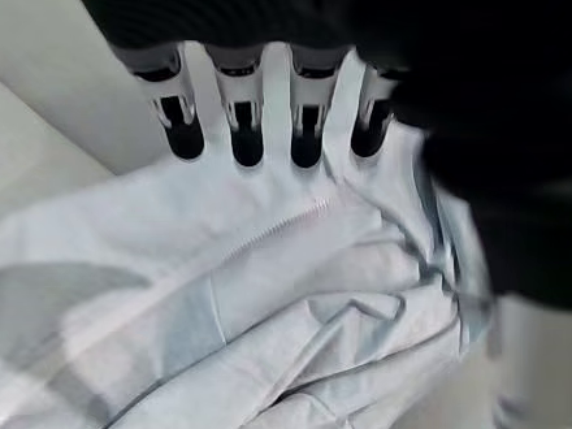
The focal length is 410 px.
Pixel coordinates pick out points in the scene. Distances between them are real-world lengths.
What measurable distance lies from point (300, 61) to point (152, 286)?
0.609 feet

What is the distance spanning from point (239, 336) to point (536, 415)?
0.226 metres

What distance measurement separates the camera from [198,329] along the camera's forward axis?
0.281 metres

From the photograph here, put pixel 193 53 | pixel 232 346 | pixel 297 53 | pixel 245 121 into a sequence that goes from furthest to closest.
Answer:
pixel 193 53, pixel 232 346, pixel 245 121, pixel 297 53

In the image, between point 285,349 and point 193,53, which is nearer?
point 285,349

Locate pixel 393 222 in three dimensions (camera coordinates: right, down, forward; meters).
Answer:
(0.099, 0.008, 0.372)

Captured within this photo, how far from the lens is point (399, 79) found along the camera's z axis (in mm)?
66

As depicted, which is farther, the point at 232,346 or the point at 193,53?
the point at 193,53

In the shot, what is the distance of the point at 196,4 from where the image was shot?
8.9 cm

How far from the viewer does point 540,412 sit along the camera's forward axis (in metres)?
0.093

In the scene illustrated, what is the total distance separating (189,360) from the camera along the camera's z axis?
0.273 m

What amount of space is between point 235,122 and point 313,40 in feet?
0.310

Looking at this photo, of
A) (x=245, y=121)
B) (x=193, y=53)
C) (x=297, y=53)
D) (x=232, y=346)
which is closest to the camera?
(x=297, y=53)

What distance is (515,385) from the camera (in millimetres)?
93

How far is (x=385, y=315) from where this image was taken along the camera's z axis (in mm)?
355

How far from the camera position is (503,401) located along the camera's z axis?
0.100 metres

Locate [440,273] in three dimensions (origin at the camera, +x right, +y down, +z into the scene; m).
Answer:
(0.154, 0.059, 0.397)

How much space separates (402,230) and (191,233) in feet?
0.637

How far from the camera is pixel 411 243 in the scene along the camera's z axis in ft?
1.251

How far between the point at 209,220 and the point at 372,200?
0.480 ft

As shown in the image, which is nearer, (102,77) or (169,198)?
(169,198)

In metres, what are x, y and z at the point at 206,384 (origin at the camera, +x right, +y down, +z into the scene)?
(-0.053, 0.113, 0.265)

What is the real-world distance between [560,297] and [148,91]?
148 mm
